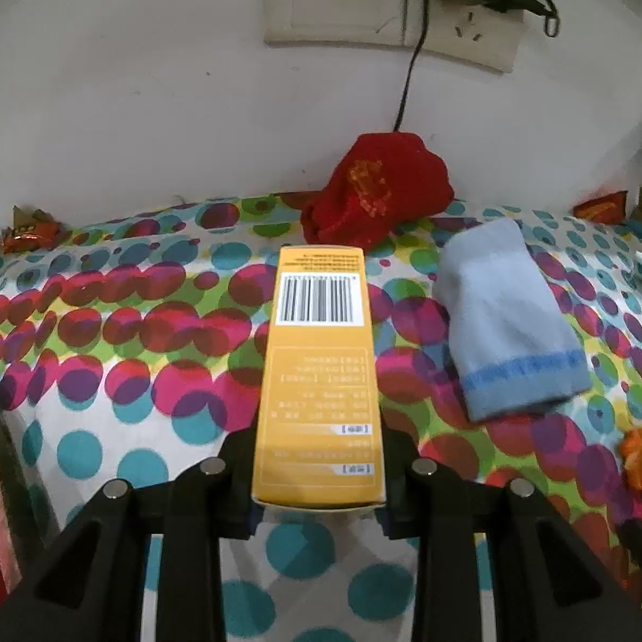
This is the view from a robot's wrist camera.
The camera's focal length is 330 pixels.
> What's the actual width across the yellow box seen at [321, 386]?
29 mm
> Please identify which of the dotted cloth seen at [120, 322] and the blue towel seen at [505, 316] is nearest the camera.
the blue towel
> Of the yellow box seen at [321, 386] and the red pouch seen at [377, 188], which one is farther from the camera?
the red pouch
